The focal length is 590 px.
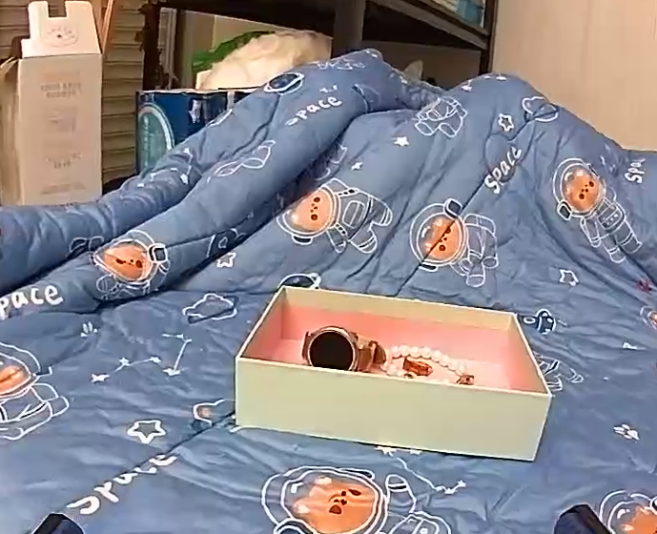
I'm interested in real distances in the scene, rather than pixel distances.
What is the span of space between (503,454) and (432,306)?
0.522ft

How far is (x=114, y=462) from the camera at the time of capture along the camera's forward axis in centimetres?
29.9

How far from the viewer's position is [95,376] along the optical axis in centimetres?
38.4

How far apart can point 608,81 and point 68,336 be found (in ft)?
4.761

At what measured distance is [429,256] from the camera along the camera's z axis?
0.621 meters

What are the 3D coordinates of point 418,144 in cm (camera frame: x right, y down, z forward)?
(9.6, -13.4, 62.3)

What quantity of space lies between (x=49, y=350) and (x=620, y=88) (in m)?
1.477

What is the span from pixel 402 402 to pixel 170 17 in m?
1.965

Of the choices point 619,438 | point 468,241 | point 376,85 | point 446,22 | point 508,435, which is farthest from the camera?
point 446,22

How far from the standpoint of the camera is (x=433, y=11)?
1170 millimetres

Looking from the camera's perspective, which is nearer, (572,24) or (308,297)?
(308,297)

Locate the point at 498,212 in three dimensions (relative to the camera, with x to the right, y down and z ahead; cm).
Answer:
(19.1, -6.5, 64.3)

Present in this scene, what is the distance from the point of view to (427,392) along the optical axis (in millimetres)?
343

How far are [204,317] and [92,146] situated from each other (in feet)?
1.219

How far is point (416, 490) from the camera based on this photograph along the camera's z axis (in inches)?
12.26

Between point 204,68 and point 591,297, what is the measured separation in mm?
953

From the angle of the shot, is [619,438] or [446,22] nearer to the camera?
[619,438]

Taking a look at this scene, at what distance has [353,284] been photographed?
1.993 ft

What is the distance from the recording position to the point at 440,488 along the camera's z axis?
0.316 meters

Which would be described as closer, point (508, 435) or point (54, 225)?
point (508, 435)

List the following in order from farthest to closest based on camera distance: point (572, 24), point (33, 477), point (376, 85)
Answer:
point (572, 24), point (376, 85), point (33, 477)

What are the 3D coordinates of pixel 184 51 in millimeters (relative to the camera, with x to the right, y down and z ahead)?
(-532, -827, 2064)

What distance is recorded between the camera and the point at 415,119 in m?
0.638
